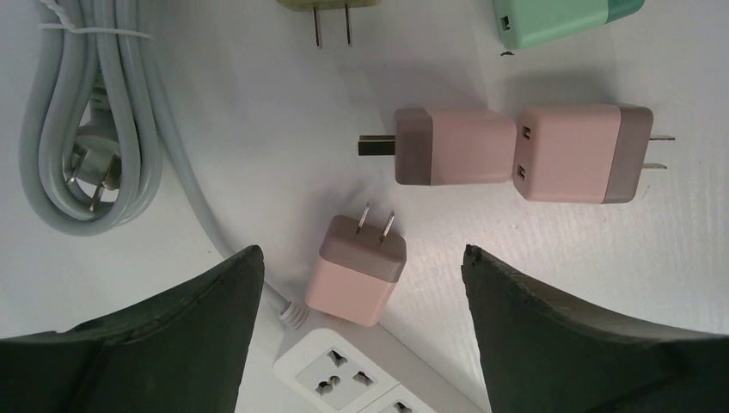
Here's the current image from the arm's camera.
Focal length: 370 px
> Which of the white power strip at (345, 363) or the pink adapter at (363, 251) has the larger y coordinate if y increases upward in the image? Answer in JSON.
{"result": "the pink adapter"}
> After applying np.flipud to the image, which would appear lower, the pink adapter at (363, 251) or the white power strip at (345, 363)? Answer in JSON.
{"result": "the pink adapter"}
